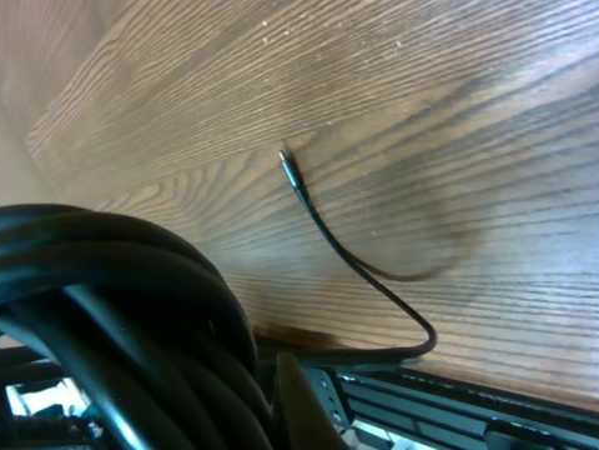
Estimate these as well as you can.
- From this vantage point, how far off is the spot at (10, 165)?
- About 29.4 in.
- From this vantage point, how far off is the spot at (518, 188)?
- About 8.6 in.
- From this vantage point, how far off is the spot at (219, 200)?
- About 15.8 in.
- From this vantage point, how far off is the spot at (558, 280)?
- About 9.0 in.
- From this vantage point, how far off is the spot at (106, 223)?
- About 2.9 in.
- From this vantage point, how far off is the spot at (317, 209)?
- About 12.6 in.
